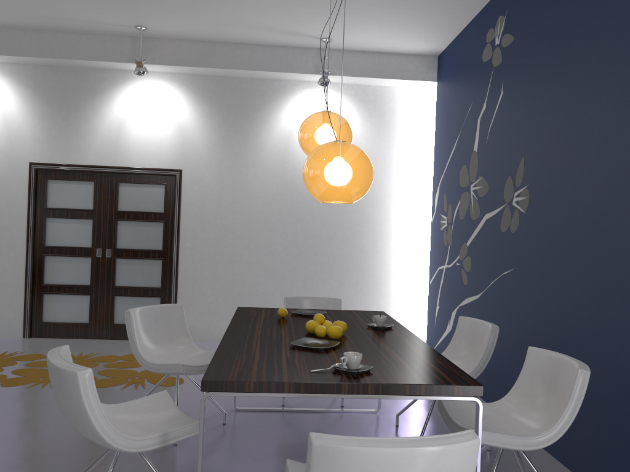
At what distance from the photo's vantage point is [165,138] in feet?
21.3

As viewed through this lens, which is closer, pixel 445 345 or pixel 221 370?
pixel 221 370

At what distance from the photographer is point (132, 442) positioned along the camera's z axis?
7.37 feet

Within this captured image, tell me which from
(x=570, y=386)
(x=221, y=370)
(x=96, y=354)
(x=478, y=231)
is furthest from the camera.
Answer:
(x=96, y=354)

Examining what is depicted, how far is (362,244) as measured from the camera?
21.9 feet

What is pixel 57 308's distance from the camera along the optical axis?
6.45m

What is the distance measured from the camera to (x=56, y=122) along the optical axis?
6.40 meters

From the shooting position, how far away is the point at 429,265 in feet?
22.1

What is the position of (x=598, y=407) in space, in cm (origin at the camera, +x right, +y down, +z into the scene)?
(157, 95, 302)

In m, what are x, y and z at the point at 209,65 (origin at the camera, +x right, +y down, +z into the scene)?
(-1.20, -1.95, 6.22)

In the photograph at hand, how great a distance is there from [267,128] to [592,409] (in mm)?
4690

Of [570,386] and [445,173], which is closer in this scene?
[570,386]

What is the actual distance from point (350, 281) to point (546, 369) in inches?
154

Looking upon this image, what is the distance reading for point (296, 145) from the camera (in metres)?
6.60

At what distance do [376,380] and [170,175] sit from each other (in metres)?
4.89

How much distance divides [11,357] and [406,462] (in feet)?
16.9

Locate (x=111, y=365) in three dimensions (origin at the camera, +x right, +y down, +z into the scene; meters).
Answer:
(-1.98, 1.26, 5.30)

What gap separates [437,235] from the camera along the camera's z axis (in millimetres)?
6171

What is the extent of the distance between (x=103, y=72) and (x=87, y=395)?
5.24 meters

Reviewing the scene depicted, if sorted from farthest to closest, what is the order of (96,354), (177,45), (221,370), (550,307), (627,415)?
1. (177,45)
2. (96,354)
3. (550,307)
4. (627,415)
5. (221,370)

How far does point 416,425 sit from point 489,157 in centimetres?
233

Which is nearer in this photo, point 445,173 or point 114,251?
point 445,173

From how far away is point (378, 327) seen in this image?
342cm
